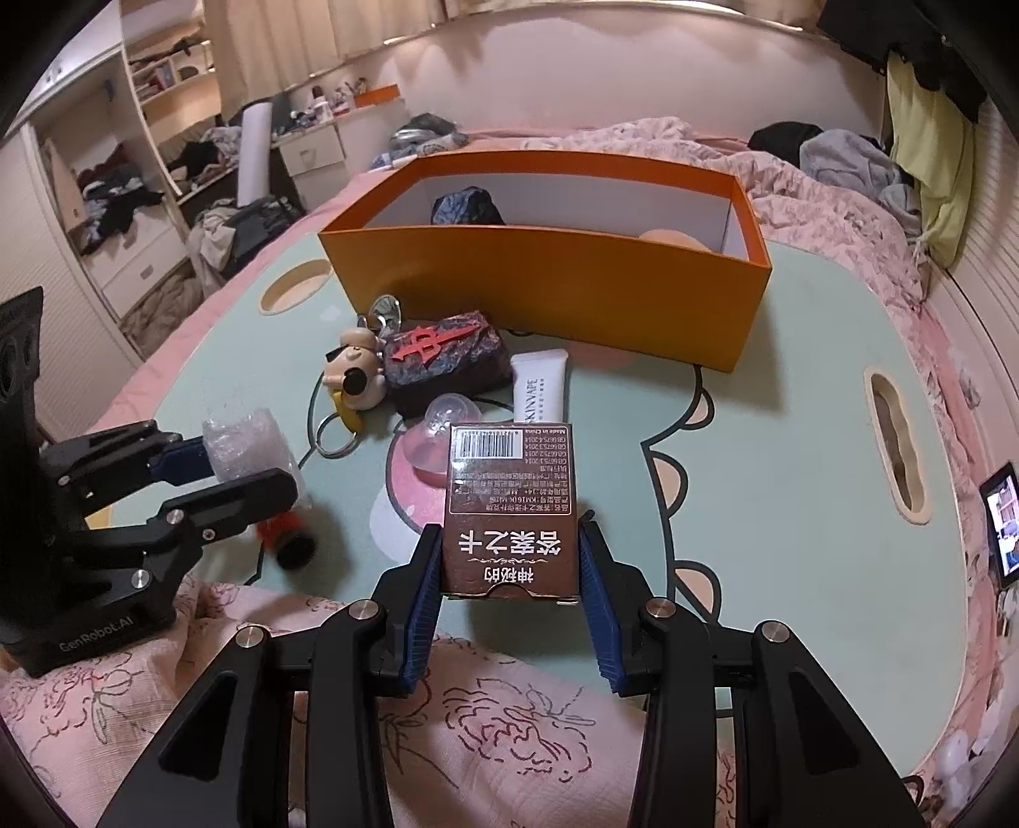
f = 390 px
[request] The brown carton — how wide is it in reality? Reply in plain English.
[reply] Somewhere near 3.9 cm.
[request] Work out whether the brown carton or the pink flowered quilt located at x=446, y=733 is the more distant one. Reply in plain English.
[reply] I think the brown carton.
